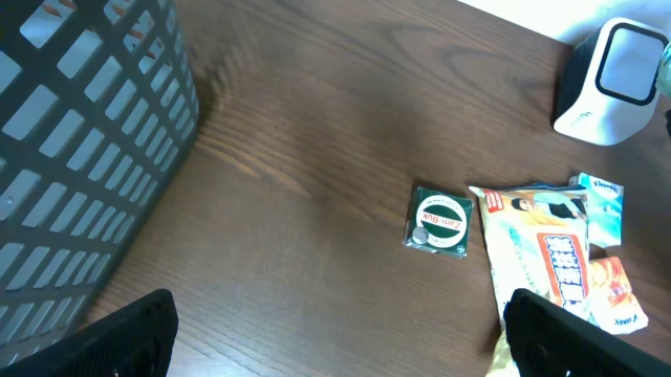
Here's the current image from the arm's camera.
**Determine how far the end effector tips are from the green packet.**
~283 millimeters

